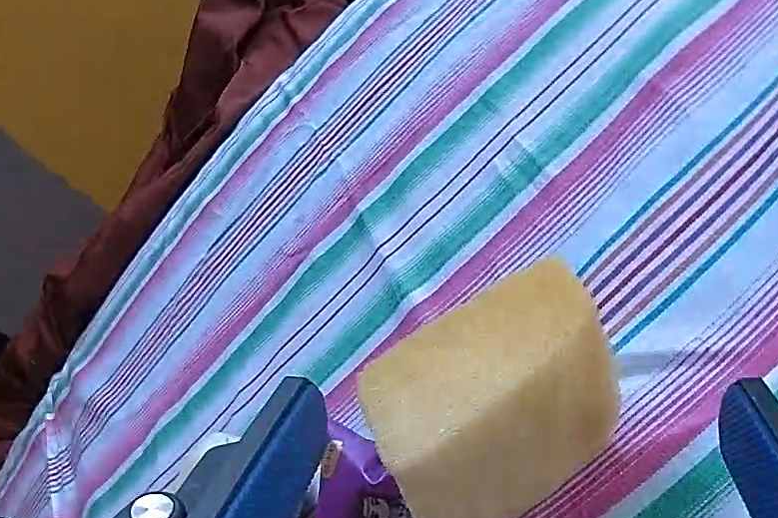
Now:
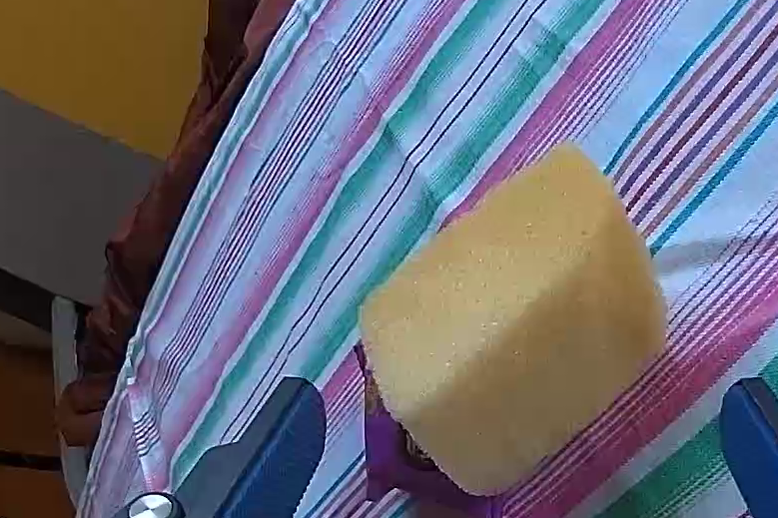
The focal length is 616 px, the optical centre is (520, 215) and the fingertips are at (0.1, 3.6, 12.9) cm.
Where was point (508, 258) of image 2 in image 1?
[500, 341]
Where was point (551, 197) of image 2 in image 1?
[541, 294]
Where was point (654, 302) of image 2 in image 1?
[612, 398]
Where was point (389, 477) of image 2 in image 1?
out of view
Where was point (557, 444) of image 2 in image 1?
out of view
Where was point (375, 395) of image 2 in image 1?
[335, 454]
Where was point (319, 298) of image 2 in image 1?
[271, 367]
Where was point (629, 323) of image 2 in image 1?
[590, 413]
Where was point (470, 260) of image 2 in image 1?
[466, 340]
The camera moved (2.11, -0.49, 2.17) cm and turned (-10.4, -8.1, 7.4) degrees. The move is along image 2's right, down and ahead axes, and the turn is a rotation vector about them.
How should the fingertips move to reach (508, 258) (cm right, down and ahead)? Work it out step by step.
Match in image 1: (500, 341)
Lens distortion: small
Without the rotation = (500, 341) rotated by (10.4, 8.1, -7.4) degrees = (596, 224)
Shift in x = 596 - 508 = 88 px
Pixels from centre = 596 - 520 = 76 px
Depth = (focal length × move right - pixels from centre × move ahead) / shift = (616 × 2.11 - 76 × 2.17) / 88 = (1299.76 - 164.92) / 88 = 1134.84 / 88 = 12.9 cm
Right of the camera = (x - centre x) × depth / focal length = (508 - 520) × 12.9 / 616 = -0.3 cm
Down from the camera = (y - centre y) × depth / focal length = (258 - 215) × 12.9 / 616 = 0.9 cm
From the fingertips = (right, down, depth) - fingertips = (-0.3, 0.9, 12.9) - (0.1, 3.6, 12.9) = (-0.4, -2.7, 0.0) cm
Between the fingers? no
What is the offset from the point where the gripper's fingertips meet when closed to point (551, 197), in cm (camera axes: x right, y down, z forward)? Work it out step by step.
Match in image 1: (541, 294)
Lens distortion: small
Without the rotation = (541, 294) rotated by (10.4, 8.1, -7.4) degrees = (632, 173)
Shift in x = 632 - 551 = 81 px
Pixels from centre = 632 - 520 = 112 px
Depth = (focal length × move right - pixels from centre × move ahead) / shift = (616 × 2.11 - 112 × 2.17) / 81 = (1299.76 - 243.04) / 81 = 1056.72 / 81 = 13.0 cm
Right of the camera = (x - centre x) × depth / focal length = (551 - 520) × 13.0 / 616 = 0.7 cm
Down from the camera = (y - centre y) × depth / focal length = (197 - 215) × 13.0 / 616 = -0.4 cm
From the fingertips = (right, down, depth) - fingertips = (0.7, -0.4, 13.0) - (0.1, 3.6, 12.9) = (0.6, -4.0, 0.1) cm
Between the fingers? no
